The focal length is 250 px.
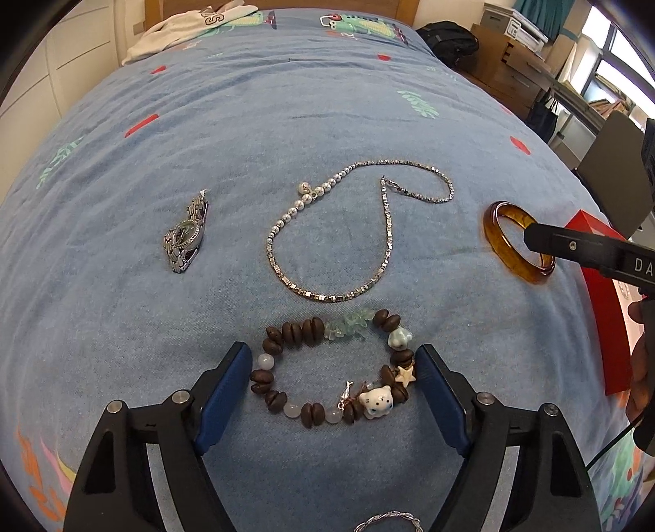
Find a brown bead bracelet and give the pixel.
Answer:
(286,339)

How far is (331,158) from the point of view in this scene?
0.545 feet

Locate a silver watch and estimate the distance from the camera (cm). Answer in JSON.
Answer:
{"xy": [186, 237], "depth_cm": 12.4}

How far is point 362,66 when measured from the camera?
0.335 m

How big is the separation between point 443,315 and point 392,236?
0.173 feet

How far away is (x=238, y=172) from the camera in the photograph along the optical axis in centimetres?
15.1

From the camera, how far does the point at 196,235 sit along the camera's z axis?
126 millimetres

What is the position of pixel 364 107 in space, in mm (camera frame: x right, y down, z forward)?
(35, -186, 226)

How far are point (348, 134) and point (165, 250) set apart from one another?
16.5 cm

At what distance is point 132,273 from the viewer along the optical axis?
0.110 m

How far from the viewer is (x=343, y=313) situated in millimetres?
116

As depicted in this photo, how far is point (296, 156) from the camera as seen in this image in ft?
0.537

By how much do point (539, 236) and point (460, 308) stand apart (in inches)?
2.93

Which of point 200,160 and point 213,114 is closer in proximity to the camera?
point 200,160

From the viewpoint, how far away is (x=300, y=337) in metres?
0.107

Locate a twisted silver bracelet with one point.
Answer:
(389, 521)

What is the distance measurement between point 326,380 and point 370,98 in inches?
11.84

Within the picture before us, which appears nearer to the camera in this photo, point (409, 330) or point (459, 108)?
point (409, 330)

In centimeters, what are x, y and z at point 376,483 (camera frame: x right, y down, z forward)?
(2.0, 9.2, 8.5)

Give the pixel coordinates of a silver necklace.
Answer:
(385, 221)

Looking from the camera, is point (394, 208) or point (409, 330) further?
point (394, 208)
